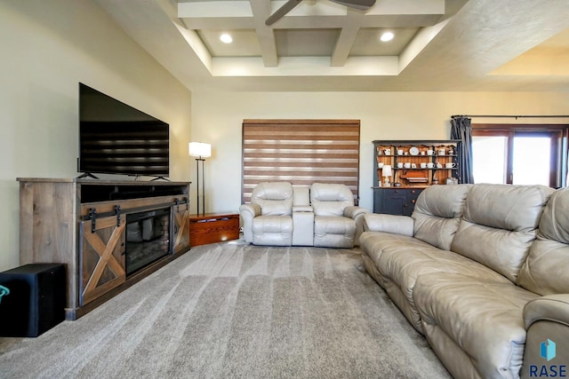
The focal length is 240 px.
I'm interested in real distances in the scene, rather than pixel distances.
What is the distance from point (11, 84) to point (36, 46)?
390 mm

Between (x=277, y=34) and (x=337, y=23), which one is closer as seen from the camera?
(x=337, y=23)

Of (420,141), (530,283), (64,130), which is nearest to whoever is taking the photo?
(530,283)

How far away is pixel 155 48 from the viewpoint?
3076mm

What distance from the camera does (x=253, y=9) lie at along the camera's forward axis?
8.10 ft

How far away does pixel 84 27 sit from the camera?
2229mm

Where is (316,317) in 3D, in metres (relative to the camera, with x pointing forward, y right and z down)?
(1.65, 0.23, 0.90)

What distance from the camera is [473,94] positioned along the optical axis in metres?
4.53

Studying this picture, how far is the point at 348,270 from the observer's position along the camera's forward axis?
2561 millimetres

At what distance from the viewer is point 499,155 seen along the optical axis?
4.55 meters

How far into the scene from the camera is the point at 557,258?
1.18m

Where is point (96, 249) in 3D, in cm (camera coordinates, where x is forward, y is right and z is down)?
(175, -140, 45)

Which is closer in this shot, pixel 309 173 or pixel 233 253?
pixel 233 253

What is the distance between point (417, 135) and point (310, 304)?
4176 mm

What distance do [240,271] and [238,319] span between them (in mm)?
904

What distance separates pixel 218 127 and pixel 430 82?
3.94 meters

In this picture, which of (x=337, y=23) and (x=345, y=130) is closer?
(x=337, y=23)

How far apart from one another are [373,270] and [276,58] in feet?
11.0

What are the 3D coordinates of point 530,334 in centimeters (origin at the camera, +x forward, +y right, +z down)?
(81, 85, 50)

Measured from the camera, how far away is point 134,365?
120 centimetres

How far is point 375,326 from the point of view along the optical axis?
5.06 feet

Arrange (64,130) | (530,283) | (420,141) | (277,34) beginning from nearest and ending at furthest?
1. (530,283)
2. (64,130)
3. (277,34)
4. (420,141)

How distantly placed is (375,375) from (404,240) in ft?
4.02
